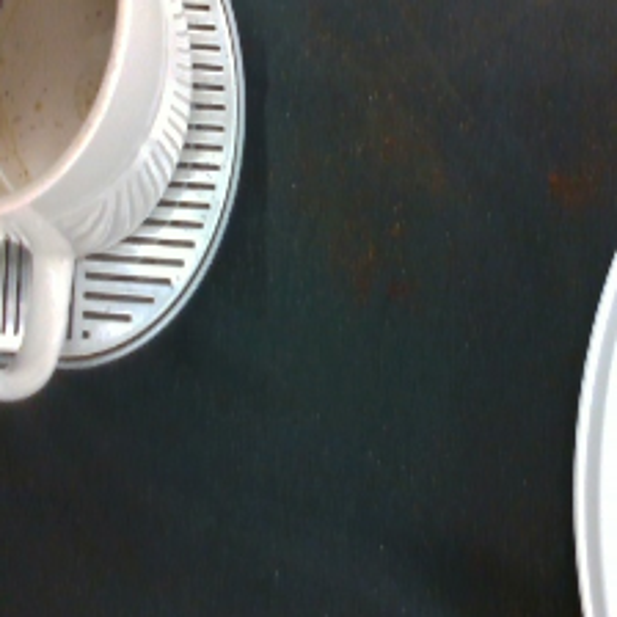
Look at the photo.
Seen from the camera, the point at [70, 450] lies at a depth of 30.9 cm.
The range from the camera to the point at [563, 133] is 31.8 cm.
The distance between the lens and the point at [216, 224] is 29.3 cm.
